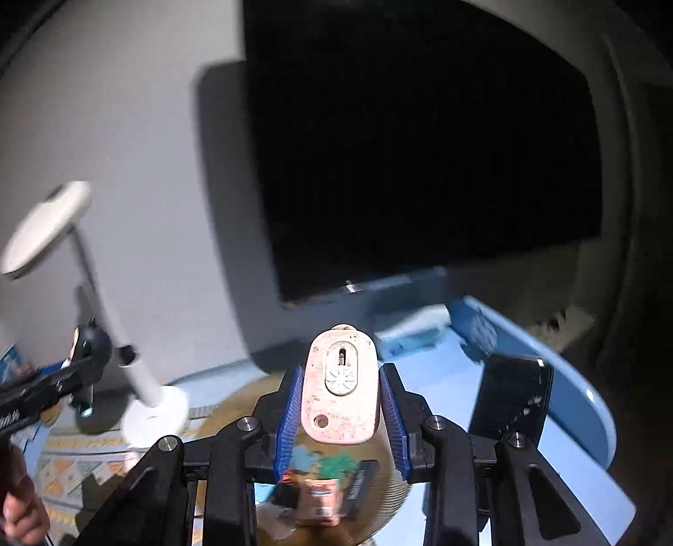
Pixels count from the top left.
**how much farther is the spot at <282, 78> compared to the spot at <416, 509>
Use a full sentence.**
The spot at <282, 78> is farther from the camera than the spot at <416, 509> by 7.1 cm.

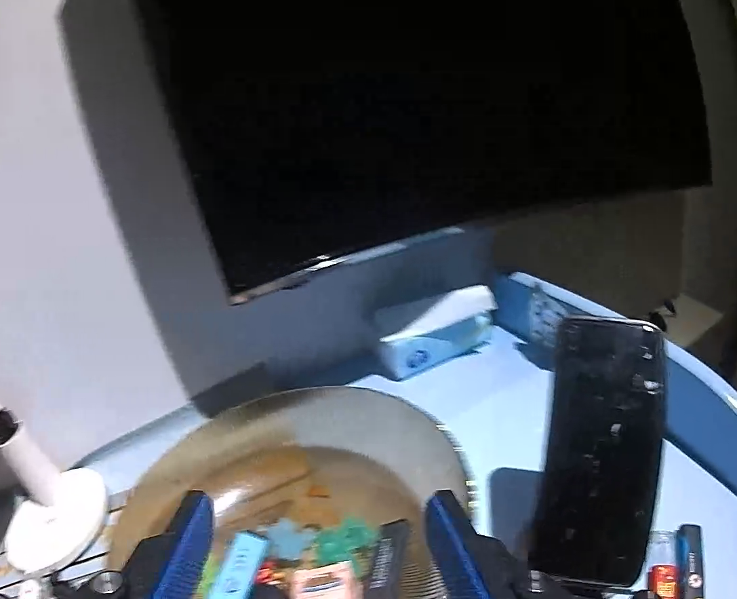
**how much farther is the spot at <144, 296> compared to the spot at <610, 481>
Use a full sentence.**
The spot at <144, 296> is farther from the camera than the spot at <610, 481> by 21.3 cm.

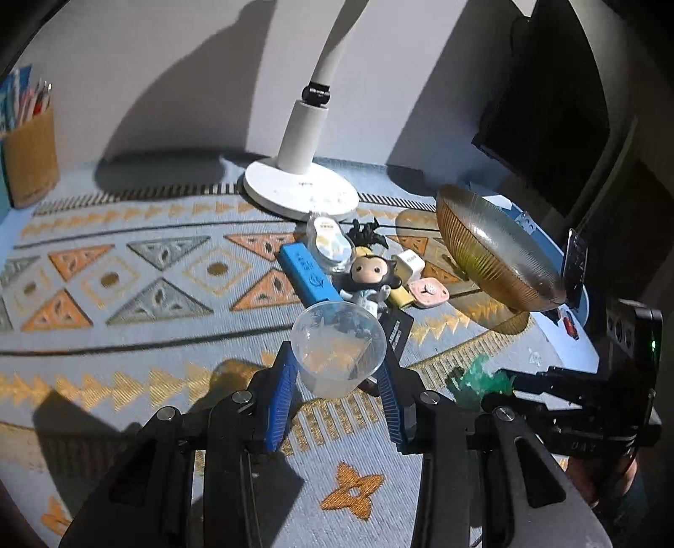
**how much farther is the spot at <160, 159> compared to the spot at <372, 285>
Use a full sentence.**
The spot at <160, 159> is farther from the camera than the spot at <372, 285> by 7.3 cm.

